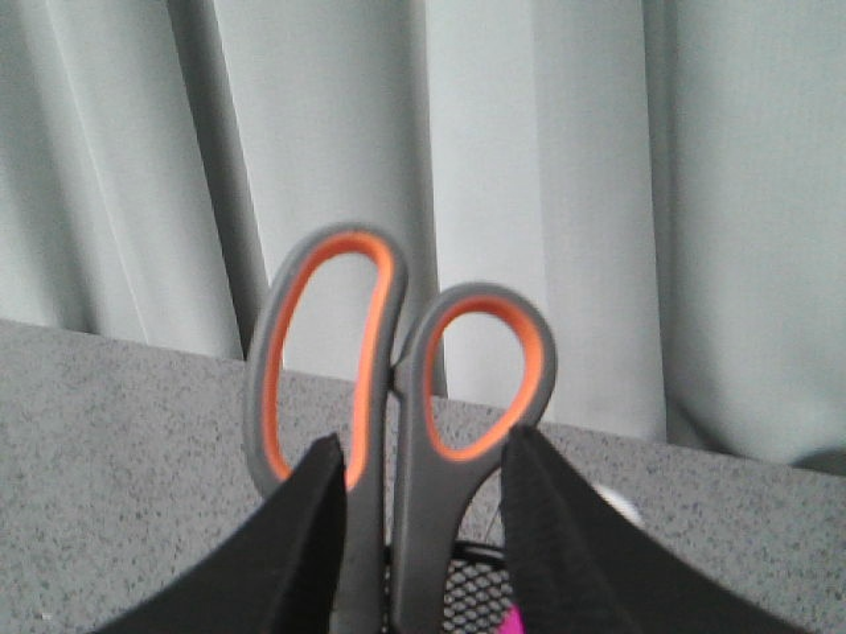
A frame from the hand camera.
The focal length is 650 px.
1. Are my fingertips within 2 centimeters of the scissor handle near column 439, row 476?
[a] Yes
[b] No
[b]
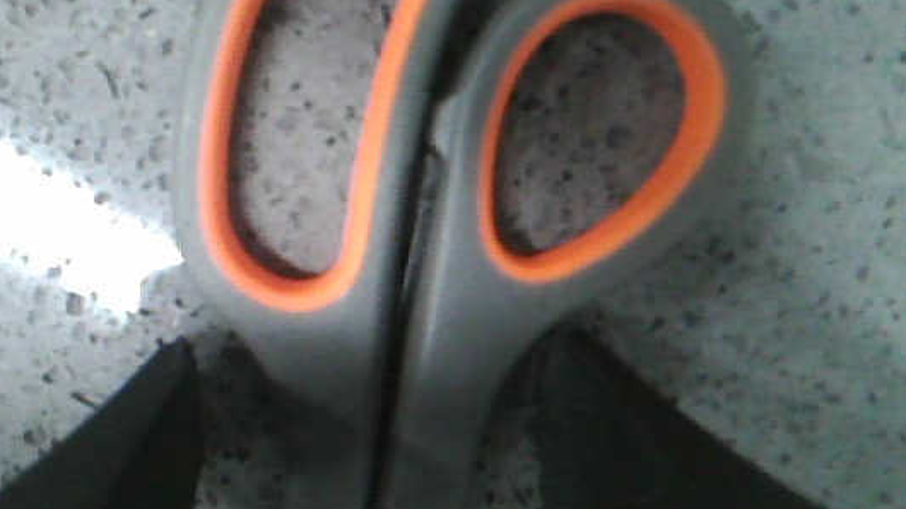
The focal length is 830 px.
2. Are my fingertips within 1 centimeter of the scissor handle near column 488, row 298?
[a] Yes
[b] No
[b]
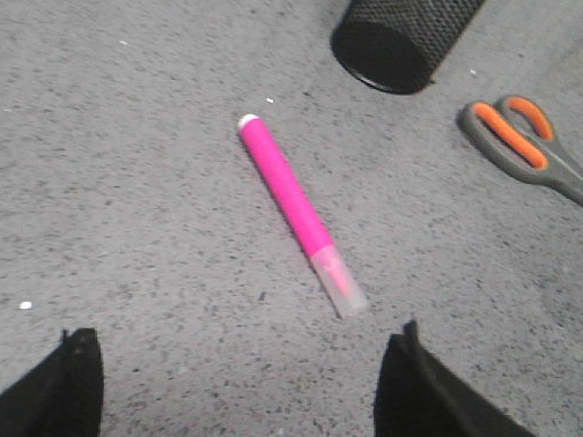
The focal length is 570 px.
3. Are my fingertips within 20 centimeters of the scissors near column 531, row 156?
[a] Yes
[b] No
[b]
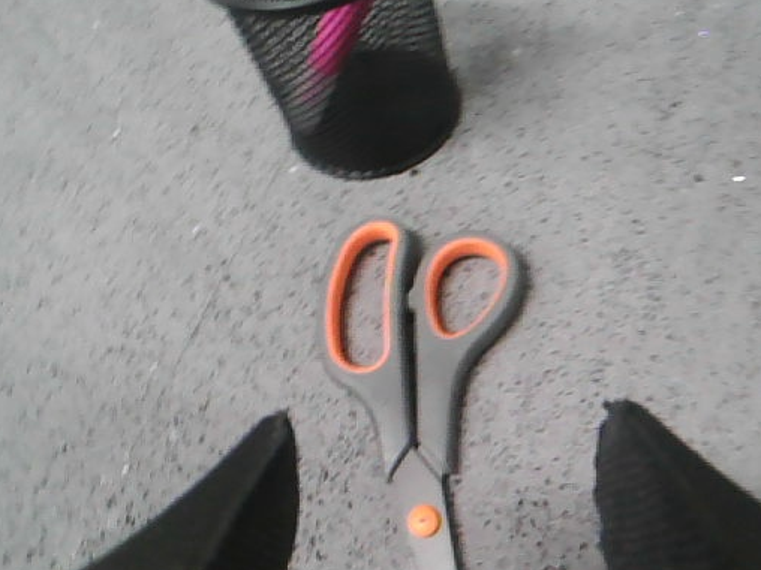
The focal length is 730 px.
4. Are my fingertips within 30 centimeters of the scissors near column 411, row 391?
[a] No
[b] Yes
[b]
